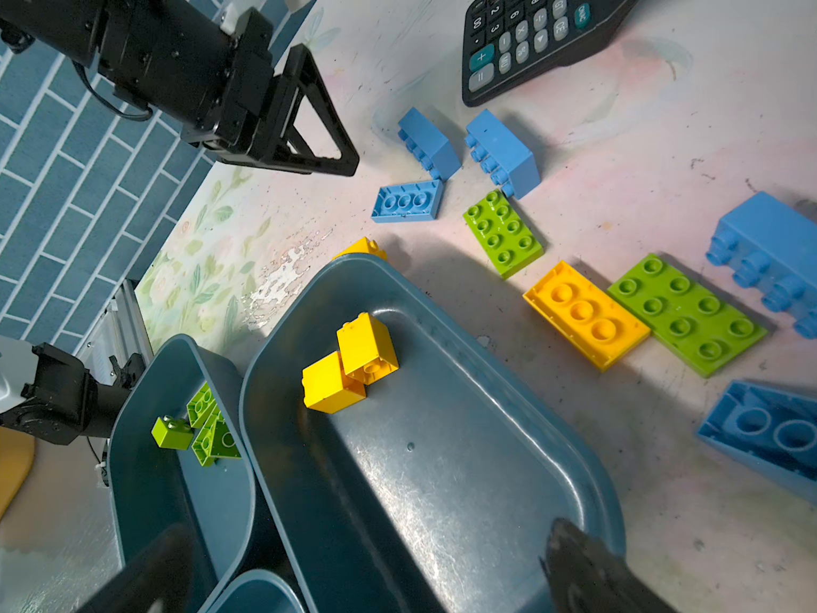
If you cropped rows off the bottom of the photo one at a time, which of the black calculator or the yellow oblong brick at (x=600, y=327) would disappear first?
The yellow oblong brick.
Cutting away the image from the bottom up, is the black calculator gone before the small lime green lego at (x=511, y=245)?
No.
